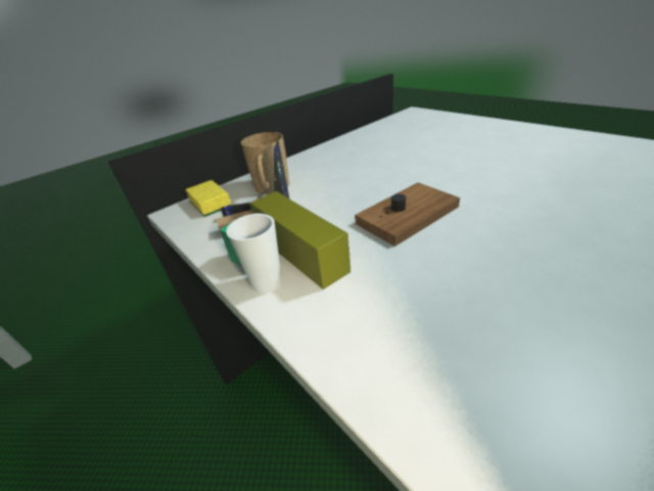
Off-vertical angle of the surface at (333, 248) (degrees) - 1 degree
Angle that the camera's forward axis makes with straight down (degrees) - 54 degrees
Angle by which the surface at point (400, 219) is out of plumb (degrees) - 90 degrees
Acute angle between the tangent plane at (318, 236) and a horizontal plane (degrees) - 0 degrees
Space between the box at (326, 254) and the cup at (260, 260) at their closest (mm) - 25 millimeters
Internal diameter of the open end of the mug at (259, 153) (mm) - 95 millimeters
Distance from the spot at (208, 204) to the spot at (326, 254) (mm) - 383 millimeters
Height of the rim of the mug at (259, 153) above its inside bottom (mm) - 118 millimeters
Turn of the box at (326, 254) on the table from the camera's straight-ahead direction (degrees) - 34 degrees
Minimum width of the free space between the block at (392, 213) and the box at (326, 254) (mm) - 102 millimeters
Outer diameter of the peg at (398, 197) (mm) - 29 millimeters
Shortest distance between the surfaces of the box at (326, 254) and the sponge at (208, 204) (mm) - 167 millimeters
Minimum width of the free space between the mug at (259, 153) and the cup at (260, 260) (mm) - 254 millimeters
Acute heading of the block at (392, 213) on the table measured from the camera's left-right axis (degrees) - 38 degrees
